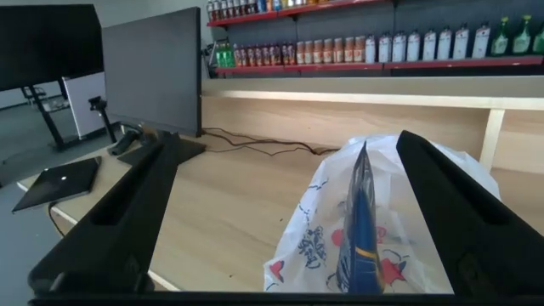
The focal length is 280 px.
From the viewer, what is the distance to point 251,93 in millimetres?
726

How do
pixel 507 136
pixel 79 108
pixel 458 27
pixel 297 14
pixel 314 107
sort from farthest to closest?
pixel 297 14, pixel 458 27, pixel 79 108, pixel 314 107, pixel 507 136

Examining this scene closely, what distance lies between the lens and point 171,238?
1.597ft

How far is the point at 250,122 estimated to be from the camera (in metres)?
0.862

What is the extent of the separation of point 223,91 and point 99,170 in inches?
17.07

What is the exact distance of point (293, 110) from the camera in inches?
29.54

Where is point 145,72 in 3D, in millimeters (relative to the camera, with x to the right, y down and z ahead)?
(-338, -217, 743)

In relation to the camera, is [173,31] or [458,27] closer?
[173,31]

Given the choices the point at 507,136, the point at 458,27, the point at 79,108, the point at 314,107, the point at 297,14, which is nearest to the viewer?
the point at 507,136

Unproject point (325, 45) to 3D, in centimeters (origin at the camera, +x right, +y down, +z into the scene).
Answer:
(42.7, -85.7, 220.2)

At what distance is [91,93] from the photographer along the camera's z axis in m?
1.304

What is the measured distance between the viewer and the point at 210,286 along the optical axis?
38.7 centimetres

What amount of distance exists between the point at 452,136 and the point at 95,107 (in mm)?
1430

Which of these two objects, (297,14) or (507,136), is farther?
(297,14)

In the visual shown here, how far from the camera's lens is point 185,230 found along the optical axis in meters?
0.504

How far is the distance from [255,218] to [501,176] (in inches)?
19.59

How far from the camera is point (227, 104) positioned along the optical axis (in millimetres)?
874

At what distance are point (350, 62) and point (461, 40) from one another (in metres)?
0.719

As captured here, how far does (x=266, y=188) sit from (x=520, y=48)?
6.192 feet

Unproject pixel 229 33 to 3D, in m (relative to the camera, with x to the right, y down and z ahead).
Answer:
(-0.435, -1.229, 2.841)

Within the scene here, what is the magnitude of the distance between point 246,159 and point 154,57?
354 millimetres

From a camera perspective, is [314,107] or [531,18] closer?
[314,107]

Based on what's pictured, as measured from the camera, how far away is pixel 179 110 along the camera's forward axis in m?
0.685
